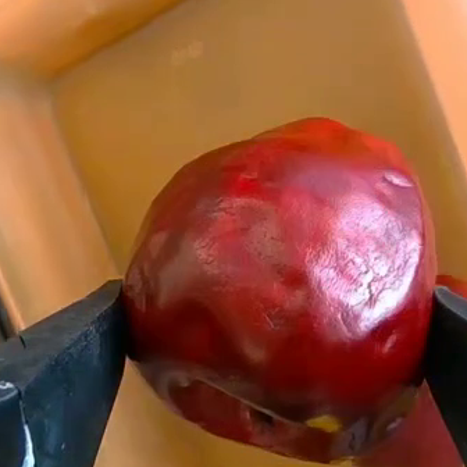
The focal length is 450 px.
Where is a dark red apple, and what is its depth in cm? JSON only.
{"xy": [281, 273], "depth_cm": 8.3}
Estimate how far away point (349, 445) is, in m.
0.096
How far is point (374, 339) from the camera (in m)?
0.084
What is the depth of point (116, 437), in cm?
22.1
